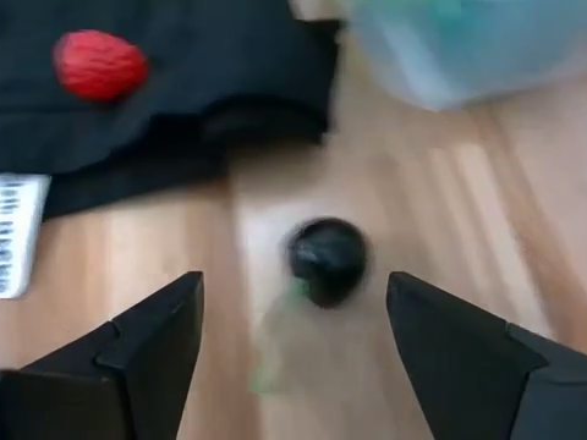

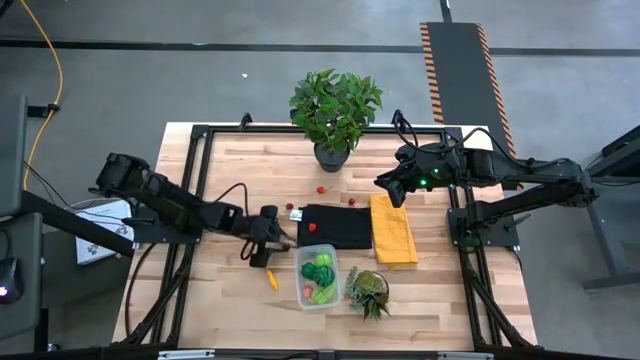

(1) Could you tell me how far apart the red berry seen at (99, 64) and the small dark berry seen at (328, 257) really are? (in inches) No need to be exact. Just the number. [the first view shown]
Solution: 4
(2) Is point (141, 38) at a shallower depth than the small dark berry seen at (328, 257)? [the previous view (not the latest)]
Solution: No.
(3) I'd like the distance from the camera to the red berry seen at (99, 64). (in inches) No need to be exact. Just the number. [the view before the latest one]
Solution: 5
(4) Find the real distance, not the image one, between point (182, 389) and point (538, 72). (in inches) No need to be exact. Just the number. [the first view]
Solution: 6
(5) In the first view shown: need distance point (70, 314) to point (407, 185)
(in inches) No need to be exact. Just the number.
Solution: 5
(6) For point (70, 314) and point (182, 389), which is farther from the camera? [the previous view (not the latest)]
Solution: point (70, 314)
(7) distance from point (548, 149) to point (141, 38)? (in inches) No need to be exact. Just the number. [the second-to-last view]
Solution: 6
